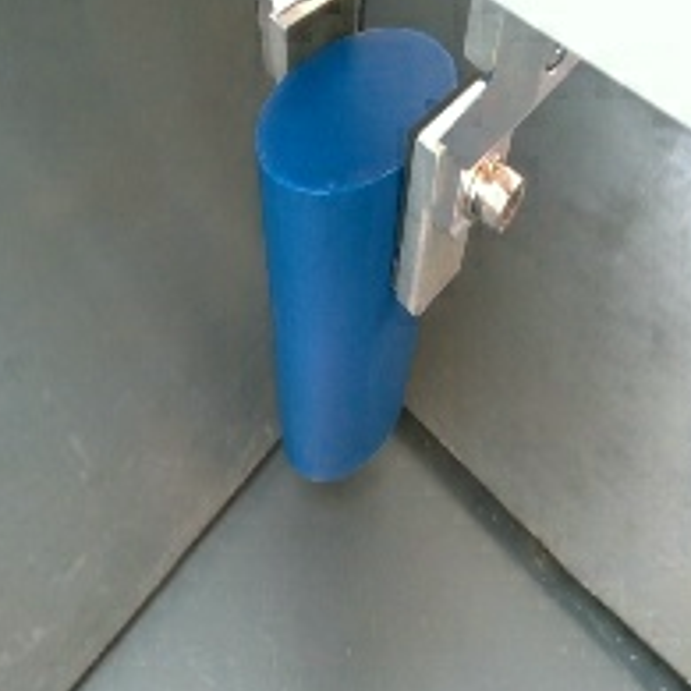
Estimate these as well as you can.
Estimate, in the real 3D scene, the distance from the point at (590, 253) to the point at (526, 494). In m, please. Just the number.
0.071
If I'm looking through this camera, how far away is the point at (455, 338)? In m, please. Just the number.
0.224
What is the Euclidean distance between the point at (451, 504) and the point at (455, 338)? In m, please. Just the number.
0.051
